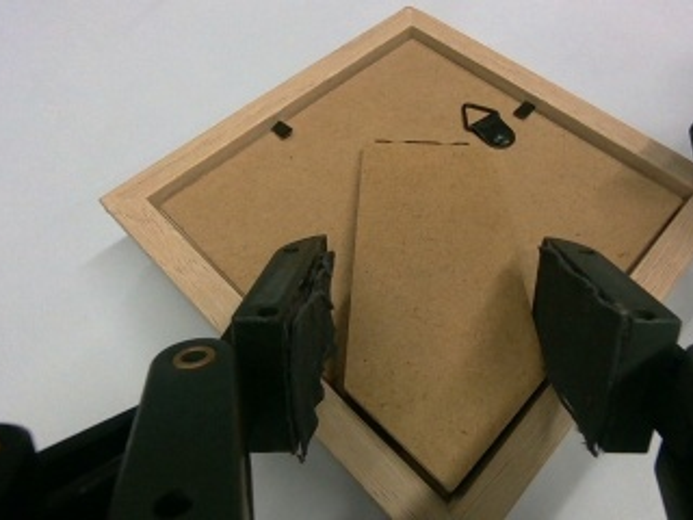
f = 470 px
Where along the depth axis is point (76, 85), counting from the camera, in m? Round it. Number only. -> 0.20
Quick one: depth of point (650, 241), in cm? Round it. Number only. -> 11
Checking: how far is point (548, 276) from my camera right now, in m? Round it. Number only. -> 0.08
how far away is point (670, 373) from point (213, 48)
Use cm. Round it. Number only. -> 21
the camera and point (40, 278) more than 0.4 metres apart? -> no
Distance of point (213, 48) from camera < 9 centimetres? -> no
